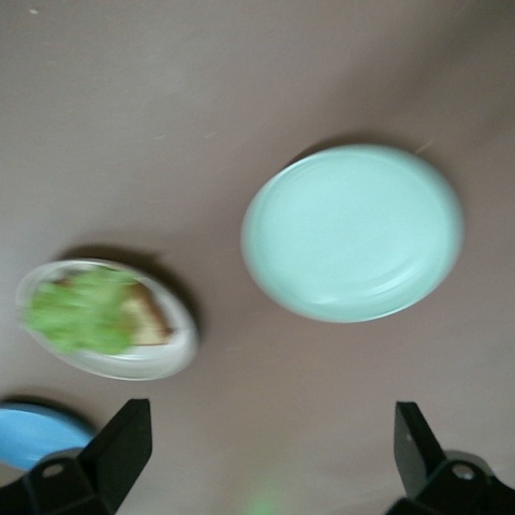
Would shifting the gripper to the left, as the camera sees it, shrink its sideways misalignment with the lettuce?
Yes
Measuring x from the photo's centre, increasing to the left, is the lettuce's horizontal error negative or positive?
Positive
